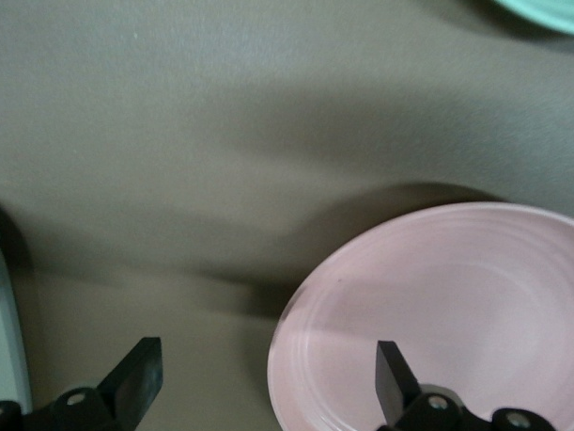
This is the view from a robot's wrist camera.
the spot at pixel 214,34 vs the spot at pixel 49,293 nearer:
The spot at pixel 214,34
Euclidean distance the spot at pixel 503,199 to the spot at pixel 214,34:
0.160 m
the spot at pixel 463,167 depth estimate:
0.176 m
